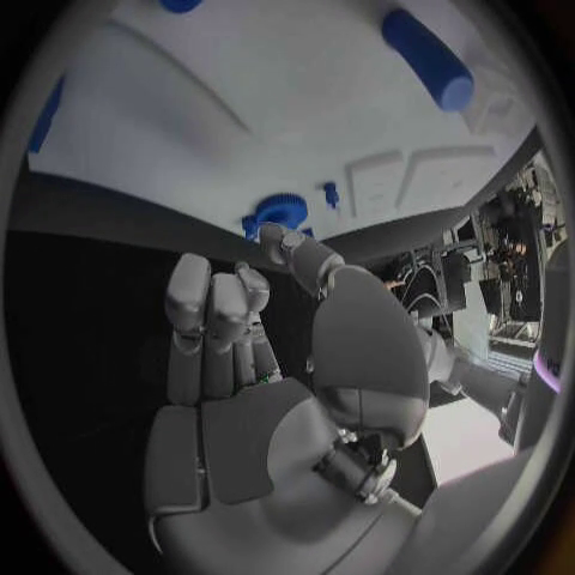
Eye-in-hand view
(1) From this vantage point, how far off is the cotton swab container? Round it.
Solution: I can't spot any cotton swab container.
